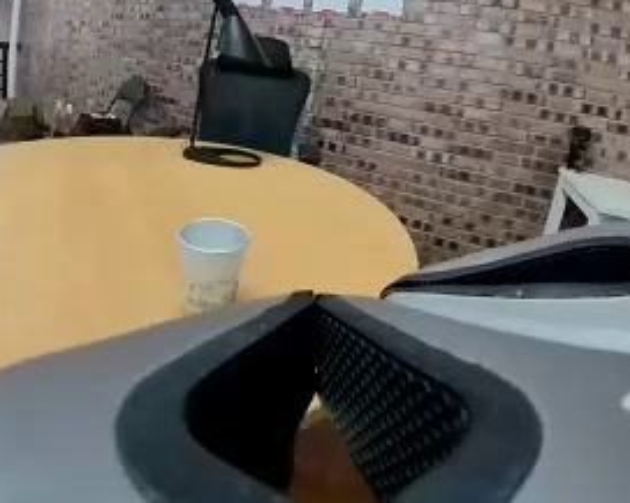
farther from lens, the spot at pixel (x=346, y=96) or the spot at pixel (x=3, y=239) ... the spot at pixel (x=346, y=96)
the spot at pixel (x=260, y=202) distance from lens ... 2 feet
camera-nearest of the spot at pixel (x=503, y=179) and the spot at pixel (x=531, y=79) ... the spot at pixel (x=531, y=79)
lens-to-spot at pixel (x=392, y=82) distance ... 5 feet
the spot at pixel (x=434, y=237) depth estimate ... 6 feet
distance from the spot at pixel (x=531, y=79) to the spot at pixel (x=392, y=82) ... 2 feet
